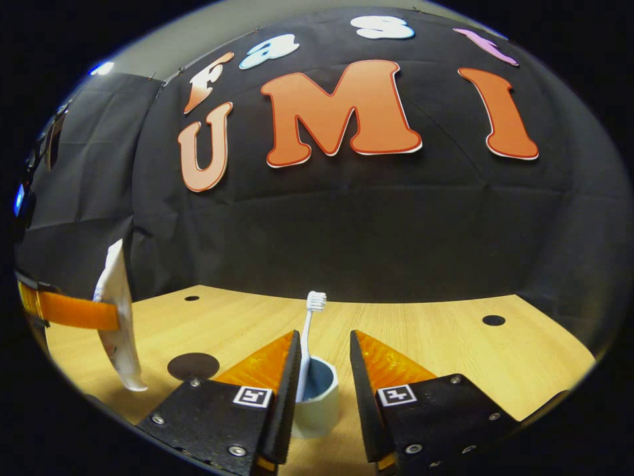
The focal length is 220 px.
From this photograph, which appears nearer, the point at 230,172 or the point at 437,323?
the point at 437,323

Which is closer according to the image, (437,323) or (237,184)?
(437,323)

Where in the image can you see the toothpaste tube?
(123,310)

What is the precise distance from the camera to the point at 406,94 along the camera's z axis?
1.049ft

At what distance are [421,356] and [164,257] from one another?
0.821 metres

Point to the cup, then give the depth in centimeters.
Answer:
(316, 400), 11.0 centimeters

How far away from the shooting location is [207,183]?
56.1 cm

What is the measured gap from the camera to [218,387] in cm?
5.8

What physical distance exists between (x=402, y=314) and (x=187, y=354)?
0.448m

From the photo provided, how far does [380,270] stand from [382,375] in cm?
40.1

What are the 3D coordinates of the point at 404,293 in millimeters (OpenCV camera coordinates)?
(207, 147, 457)

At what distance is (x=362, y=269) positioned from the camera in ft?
1.565

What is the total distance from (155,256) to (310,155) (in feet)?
2.124

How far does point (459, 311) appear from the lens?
366 mm

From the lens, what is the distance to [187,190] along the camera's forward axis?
599 mm

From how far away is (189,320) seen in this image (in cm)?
41.3

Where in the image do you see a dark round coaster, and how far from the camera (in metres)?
(193, 365), 0.242 metres

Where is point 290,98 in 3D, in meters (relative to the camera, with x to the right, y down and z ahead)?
(-0.066, -0.381, 0.401)

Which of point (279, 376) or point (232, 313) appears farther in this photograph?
point (232, 313)

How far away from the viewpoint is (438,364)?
220mm
